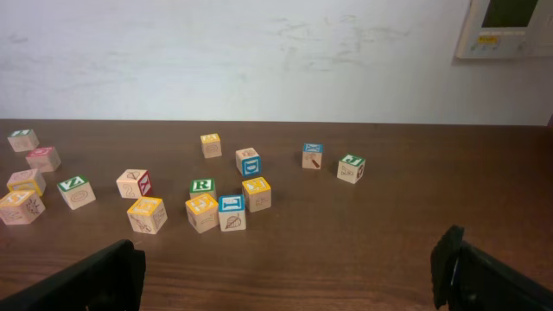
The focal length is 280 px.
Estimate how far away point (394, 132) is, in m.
0.589
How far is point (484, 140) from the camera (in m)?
0.560
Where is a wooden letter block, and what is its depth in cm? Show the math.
Pixel: (202, 206)
Endpoints: (196, 197), (210, 228)
Size in the image = sqrt((210 - 196)**2 + (228 - 197)**2) = 34 px
True size ~ 4.1 cm
Depth = focal length * true size / size in the image = 280 * 4.1 / 34 = 33.8 cm
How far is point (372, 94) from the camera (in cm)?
60.9
